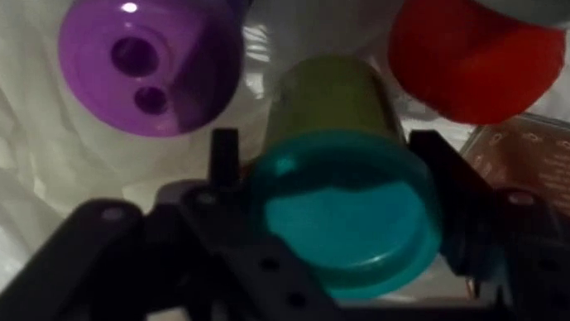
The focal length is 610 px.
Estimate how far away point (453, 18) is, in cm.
15.7
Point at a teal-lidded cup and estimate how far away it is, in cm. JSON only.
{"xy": [343, 194], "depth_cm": 14.4}
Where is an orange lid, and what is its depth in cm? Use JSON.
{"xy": [476, 61], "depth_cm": 15.5}
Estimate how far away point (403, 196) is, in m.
0.14
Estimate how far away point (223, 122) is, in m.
0.22
